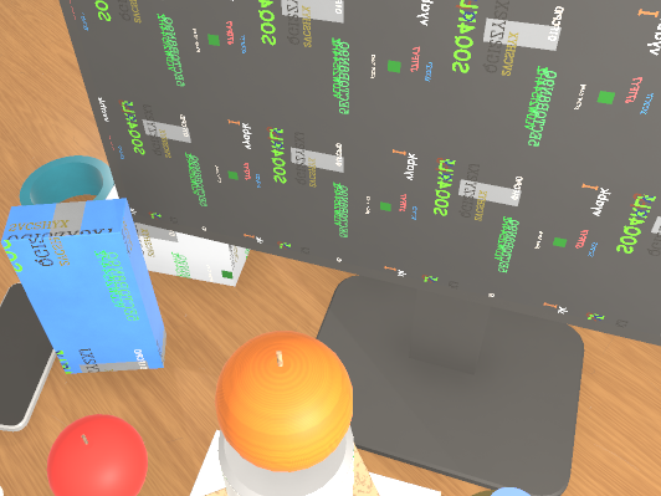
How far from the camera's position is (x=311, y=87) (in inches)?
17.84

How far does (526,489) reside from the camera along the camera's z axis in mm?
571

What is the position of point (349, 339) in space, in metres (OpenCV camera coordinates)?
(0.016, 0.081, 0.660)

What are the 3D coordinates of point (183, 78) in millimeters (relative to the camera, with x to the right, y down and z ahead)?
(-97, -111, 478)

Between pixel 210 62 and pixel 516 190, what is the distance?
205mm

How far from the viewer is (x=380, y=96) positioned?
0.443 metres

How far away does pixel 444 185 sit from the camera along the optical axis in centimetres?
47.9

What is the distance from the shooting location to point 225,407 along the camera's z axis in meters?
0.359

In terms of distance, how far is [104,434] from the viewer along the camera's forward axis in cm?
53.5

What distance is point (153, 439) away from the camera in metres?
0.606

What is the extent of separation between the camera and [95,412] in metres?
0.622

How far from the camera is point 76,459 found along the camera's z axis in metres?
0.521

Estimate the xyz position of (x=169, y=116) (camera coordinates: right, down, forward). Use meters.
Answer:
(-0.112, -0.092, 0.507)

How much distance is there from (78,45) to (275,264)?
1.026 feet

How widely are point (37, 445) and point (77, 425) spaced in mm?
87
